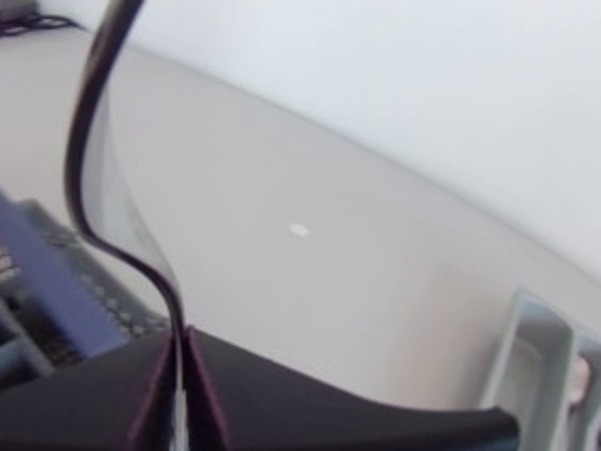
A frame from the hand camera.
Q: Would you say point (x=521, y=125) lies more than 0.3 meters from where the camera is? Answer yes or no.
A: Yes
